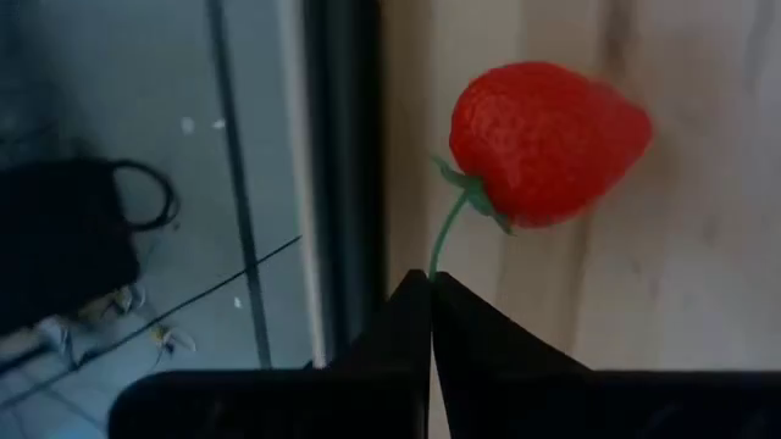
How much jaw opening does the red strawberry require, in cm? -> To fit around the red strawberry, the fingers should spread 4 cm.
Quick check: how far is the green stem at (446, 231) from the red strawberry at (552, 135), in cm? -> The green stem at (446, 231) and the red strawberry at (552, 135) are 5 cm apart.
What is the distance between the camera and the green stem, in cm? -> The z-distance from the camera to the green stem is 13 cm.
